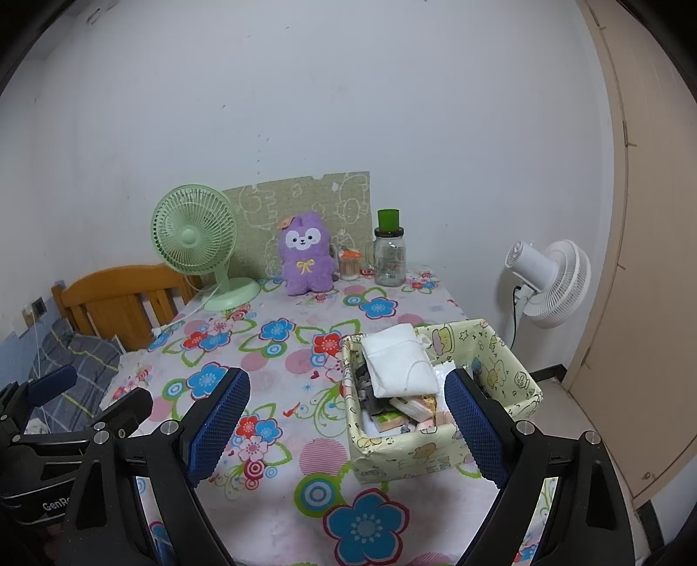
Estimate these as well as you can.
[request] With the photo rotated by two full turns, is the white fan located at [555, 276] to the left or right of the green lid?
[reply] right
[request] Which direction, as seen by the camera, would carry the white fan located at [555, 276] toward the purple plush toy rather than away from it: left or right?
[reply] left
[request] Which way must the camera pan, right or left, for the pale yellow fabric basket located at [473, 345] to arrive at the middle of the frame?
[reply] right
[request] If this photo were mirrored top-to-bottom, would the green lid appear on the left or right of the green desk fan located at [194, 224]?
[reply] right
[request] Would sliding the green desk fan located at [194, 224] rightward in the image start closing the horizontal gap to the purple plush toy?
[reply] yes
